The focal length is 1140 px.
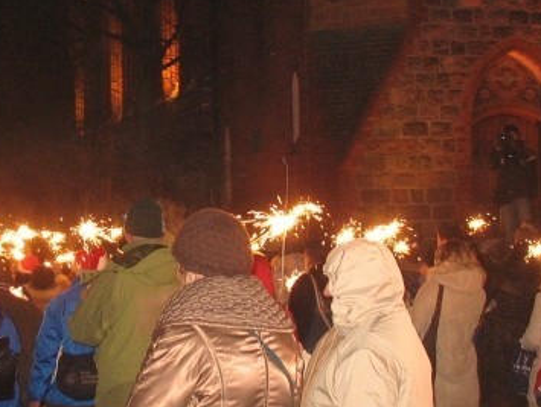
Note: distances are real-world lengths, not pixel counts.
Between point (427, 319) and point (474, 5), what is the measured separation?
14198 mm

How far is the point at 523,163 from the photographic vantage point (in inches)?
855

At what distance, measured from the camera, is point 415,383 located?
4.39 metres

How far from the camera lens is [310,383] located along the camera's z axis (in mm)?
4522

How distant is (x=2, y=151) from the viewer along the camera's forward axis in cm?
4404

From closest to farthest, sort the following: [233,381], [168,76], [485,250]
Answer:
[233,381] < [485,250] < [168,76]

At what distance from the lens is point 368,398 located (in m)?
4.21

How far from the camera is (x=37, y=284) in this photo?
937 cm

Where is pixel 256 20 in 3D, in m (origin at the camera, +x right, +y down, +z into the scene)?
(-0.31, -4.06, 25.41)

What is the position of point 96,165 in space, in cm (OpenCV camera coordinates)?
(-647, -142, 4227)

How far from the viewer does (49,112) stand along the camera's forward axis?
149ft

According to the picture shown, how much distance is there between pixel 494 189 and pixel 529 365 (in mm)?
13007

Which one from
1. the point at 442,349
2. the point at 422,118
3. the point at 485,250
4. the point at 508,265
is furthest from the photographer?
the point at 422,118

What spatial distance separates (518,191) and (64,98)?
27885 mm

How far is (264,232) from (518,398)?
36.0 feet

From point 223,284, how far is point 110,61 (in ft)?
127

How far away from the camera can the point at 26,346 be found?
8.65 meters

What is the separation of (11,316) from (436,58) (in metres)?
14.2

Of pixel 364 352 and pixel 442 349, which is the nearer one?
pixel 364 352

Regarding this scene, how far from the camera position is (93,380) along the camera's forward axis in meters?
6.86

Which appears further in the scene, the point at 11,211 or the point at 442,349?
the point at 11,211

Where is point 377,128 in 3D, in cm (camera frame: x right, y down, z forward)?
(190, -134, 2074)

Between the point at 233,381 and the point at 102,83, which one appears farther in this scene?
the point at 102,83
